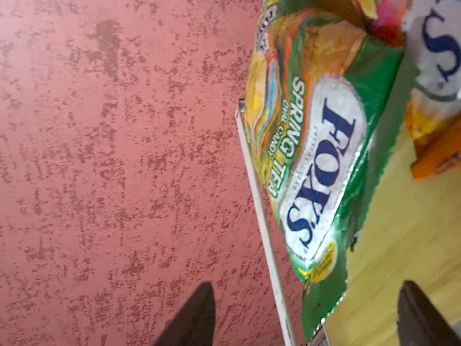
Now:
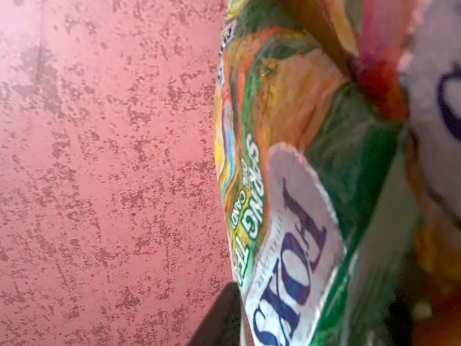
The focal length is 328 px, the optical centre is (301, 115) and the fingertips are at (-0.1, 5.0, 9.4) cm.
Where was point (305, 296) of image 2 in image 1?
[335, 177]
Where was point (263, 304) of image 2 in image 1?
[298, 200]
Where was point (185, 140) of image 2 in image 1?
[209, 110]
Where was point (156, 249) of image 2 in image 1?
[168, 213]
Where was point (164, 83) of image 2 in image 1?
[200, 58]
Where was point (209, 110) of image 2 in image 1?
[232, 84]
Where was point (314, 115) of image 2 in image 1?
[349, 54]
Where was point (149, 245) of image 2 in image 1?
[162, 209]
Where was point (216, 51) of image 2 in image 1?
[249, 32]
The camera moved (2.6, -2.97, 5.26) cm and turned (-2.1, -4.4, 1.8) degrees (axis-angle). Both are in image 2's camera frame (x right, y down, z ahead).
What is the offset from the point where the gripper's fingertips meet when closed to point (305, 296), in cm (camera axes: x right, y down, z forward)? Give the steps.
In image 1: (335, 177)
Lens distortion: small
Without the rotation = (335, 177) rotated by (2.1, 4.4, -1.8) degrees = (362, 164)
Disparity in y = 164 − 296 = -132 px
Pixels from centre = 164 − 115 = 49 px
Depth = (focal length × move down − pixels from centre × move ahead) ÷ disparity = (328 × (-2.97) − 49 × 5.26) ÷ (-132) = (-974.16 − 257.74) ÷ (-132) = -1231.9 ÷ (-132) = 9.3 cm
Right of the camera ≈ 0.1 cm
Down from the camera ≈ 4.8 cm
From the fingertips = (right, down, depth) − fingertips = (0.1, 4.8, 9.3) − (-0.1, 5.0, 9.4) = (0.2, -0.2, -0.1) cm
If I closed now, would that point be between the fingertips? yes
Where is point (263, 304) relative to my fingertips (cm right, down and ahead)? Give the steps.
In image 1: (298, 200)
Lens distortion: small
Without the rotation = (298, 200) rotated by (2.1, 4.4, -1.8) degrees = (326, 187)
Disparity in y = 187 − 304 = -117 px
Pixels from centre = 187 − 115 = 72 px
Depth = (focal length × move down − pixels from centre × move ahead) ÷ disparity = (328 × (-2.97) − 72 × 5.26) ÷ (-117) = (-974.16 − 378.72) ÷ (-117) = -1352.88 ÷ (-117) = 11.6 cm
Right of the camera ≈ -1.3 cm
Down from the camera ≈ 6.3 cm
From the fingertips = (right, down, depth) − fingertips = (-1.3, 6.3, 11.6) − (-0.1, 5.0, 9.4) = (-1.2, 1.3, 2.2) cm
If I closed now, would that point be between the fingertips? no
